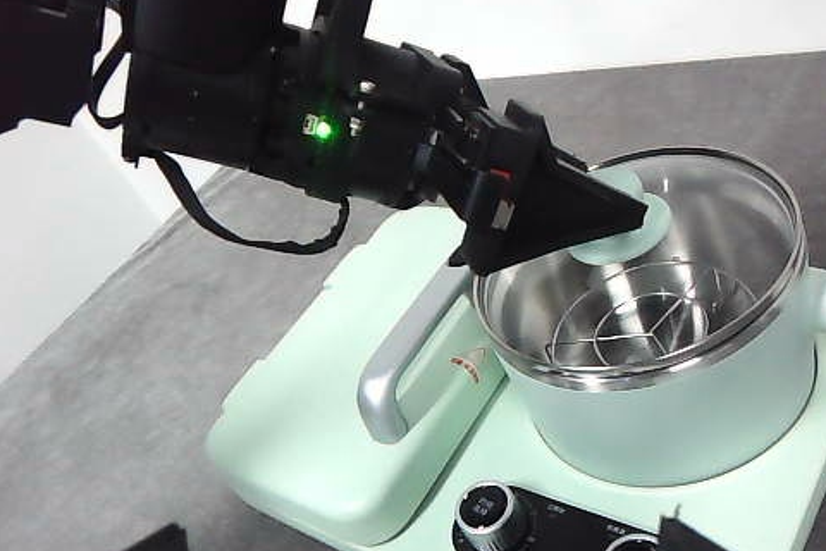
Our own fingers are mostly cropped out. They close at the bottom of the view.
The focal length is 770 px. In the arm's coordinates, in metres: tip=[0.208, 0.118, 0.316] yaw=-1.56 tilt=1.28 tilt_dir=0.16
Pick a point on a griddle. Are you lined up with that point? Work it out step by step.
Griddle: pixel (348, 424)
Where the gripper would land if lowered straight down: below the picture
Offset right in the picture ≈ -0.136 m
Offset up in the picture ≈ 0.254 m
Picture right, in the arm's axes = (cos(yaw), sin(yaw)) = (cos(-1.56), sin(-1.56)) = (0.011, -1.000)
Picture up, in the arm's axes = (-sin(yaw), cos(yaw)) = (1.000, 0.011)
Move = offset right · picture right + offset up · picture up = -0.136 · (0.011, -1.000) + 0.254 · (1.000, 0.011) = (0.253, 0.139) m
Target = tip + move = (0.208, 0.118) + (0.253, 0.139) = (0.461, 0.257) m
Distance to move = √(0.253² + 0.139²) = 0.289 m
Lined up (within 0.02 m)? 0.289 ≥ 0.02, so no
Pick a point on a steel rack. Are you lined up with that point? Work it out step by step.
Steel rack: pixel (632, 331)
Where the gripper would land if lowered straight down: below the picture
Offset right in the picture ≈ 0.037 m
Offset up in the picture ≈ 0.256 m
Picture right, in the arm's axes = (cos(yaw), sin(yaw)) = (cos(-1.56), sin(-1.56)) = (0.011, -1.000)
Picture up, in the arm's axes = (-sin(yaw), cos(yaw)) = (1.000, 0.011)
Move = offset right · picture right + offset up · picture up = 0.037 · (0.011, -1.000) + 0.256 · (1.000, 0.011) = (0.256, -0.034) m
Target = tip + move = (0.208, 0.118) + (0.256, -0.034) = (0.464, 0.084) m
Distance to move = √(0.256² + (-0.034)²) = 0.258 m
Lined up (within 0.02 m)? 0.258 ≥ 0.02, so no
